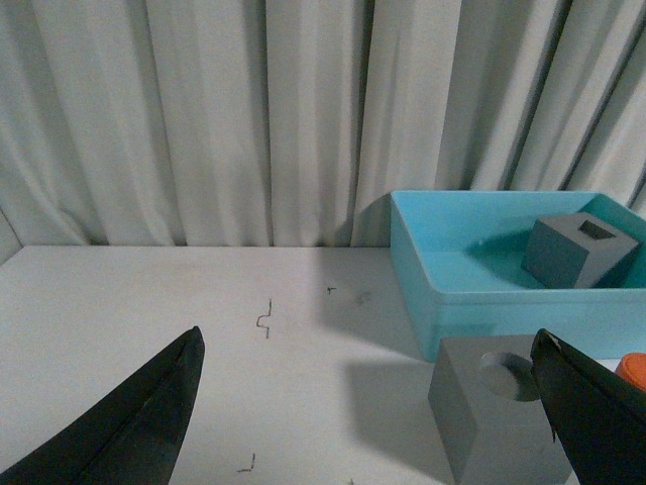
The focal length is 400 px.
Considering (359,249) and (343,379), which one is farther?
(359,249)

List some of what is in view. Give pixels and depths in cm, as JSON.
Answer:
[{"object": "curtain", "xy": [202, 120], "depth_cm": 50.9}]

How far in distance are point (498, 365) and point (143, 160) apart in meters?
0.49

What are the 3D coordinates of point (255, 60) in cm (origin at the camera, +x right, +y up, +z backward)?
(-8.1, 22.6, -48.3)

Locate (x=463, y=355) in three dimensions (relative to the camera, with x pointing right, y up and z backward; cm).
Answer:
(11.9, -9.0, -33.9)

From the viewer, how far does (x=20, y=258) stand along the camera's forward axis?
1.983ft

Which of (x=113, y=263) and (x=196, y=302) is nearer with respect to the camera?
(x=196, y=302)

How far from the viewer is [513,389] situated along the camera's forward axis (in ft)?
1.07

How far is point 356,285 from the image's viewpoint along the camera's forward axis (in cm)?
55.6

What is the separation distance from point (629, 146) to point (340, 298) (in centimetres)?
45.5

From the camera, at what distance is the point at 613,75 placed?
512 millimetres

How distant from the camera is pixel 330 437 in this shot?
364 mm

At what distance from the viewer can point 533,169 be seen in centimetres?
57.0

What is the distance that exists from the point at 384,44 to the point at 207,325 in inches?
15.32

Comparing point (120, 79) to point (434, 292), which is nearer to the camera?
point (434, 292)

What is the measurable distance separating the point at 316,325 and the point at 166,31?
379 millimetres

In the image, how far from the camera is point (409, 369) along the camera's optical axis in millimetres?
433

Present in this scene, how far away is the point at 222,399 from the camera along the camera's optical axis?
15.64 inches
